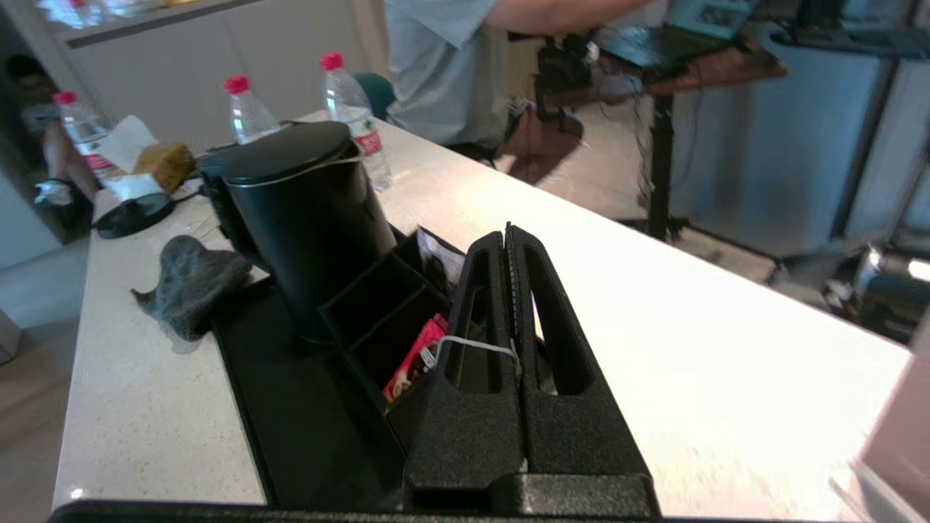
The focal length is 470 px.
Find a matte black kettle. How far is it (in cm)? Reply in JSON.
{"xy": [288, 186], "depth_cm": 37.6}
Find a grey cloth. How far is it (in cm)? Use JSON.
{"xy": [205, 273], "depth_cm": 58.8}
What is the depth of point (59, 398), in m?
1.89
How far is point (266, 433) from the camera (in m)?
0.40
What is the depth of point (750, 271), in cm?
153.3
